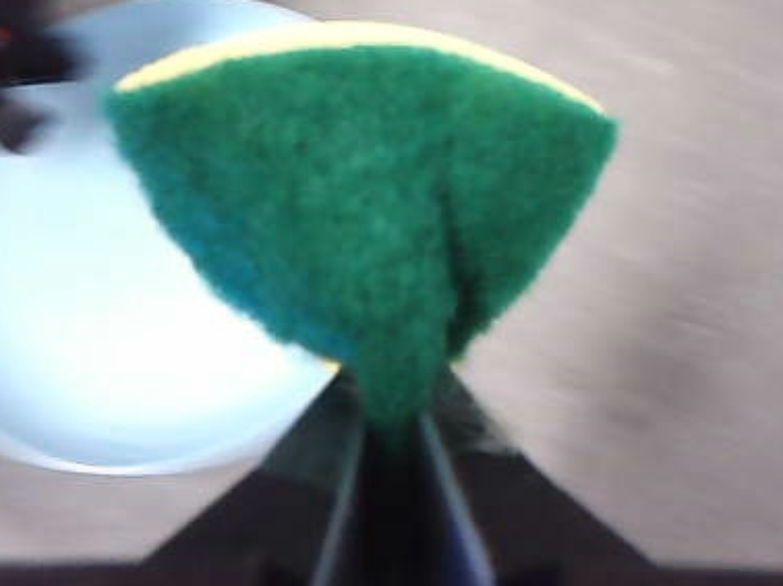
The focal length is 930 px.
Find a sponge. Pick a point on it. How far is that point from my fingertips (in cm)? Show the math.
Where the fingertips would meet: pixel (390, 384), depth ≈ 13.4 cm
Sponge: pixel (367, 185), depth ≈ 10.6 cm
Ahead = object depth - fingertip depth = 10.6 - 13.4 = -2.8 cm
Right of the fingertips ≈ -0.3 cm
Down from the fingertips ≈ -2.8 cm
Distance = √(ahead² + right² + down²) = √((-2.8)² + (-0.3)² + (-2.8)²) = 4.0 cm
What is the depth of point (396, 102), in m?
0.107
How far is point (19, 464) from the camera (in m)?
0.336
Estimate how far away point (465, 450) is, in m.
0.101
